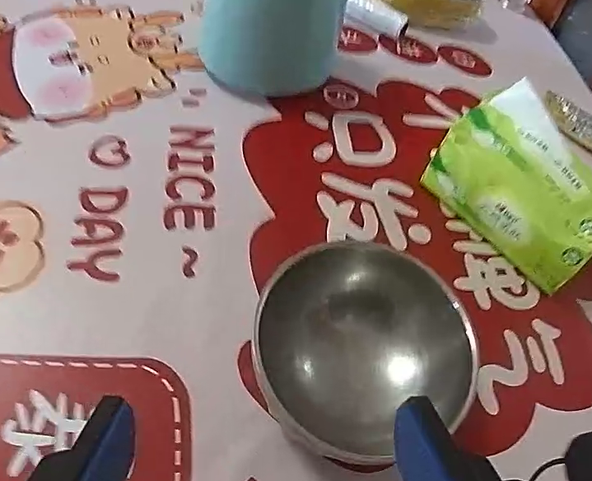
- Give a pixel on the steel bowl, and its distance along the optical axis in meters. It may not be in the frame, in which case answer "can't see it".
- x=365, y=351, 0.248 m
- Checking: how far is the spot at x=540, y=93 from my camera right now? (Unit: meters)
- The spot at x=540, y=93 sits about 0.501 m away.
